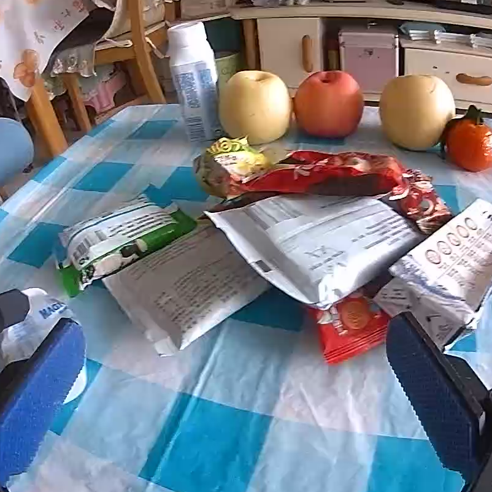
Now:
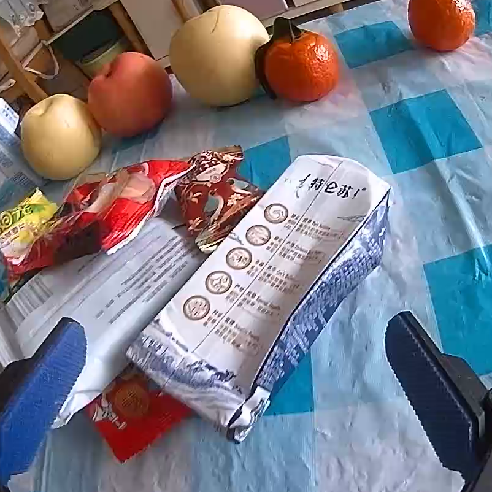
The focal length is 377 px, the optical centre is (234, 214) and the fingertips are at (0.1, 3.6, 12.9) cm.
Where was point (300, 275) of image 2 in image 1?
[490, 261]
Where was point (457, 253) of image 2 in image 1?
out of view
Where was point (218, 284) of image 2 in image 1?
[443, 248]
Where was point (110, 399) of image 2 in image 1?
[339, 308]
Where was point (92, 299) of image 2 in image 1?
[345, 229]
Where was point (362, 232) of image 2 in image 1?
out of view
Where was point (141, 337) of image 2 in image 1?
[401, 261]
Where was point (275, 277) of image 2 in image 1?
[475, 257]
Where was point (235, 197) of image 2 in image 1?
[440, 206]
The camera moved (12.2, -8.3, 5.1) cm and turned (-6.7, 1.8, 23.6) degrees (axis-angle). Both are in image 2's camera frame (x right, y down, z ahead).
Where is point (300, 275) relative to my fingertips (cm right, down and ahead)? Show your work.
Match in image 1: (490, 261)
Lens distortion: too large to triangulate
Depth ≈ 14.5 cm
Right of the camera = (x - centre x) × depth / focal length = (300 - 234) × 14.5 / 377 = 2.5 cm
Down from the camera = (y - centre y) × depth / focal length = (275 - 214) × 14.5 / 377 = 2.3 cm
Offset = (right, down, depth) - fingertips = (2.5, 2.3, 14.5) - (0.1, 3.6, 12.9) = (2.4, -1.3, 1.6) cm
Between the fingers? no
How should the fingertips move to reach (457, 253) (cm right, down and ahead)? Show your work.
Match in image 1: out of view, so can't triangulate
Depth ≈ 14.7 cm
Right of the camera ≈ 10.0 cm
Down from the camera ≈ 1.8 cm
Offset = (right, down, depth) - fingertips = (10.0, 1.8, 14.7) - (0.1, 3.6, 12.9) = (9.9, -1.8, 1.8) cm
Between the fingers? no
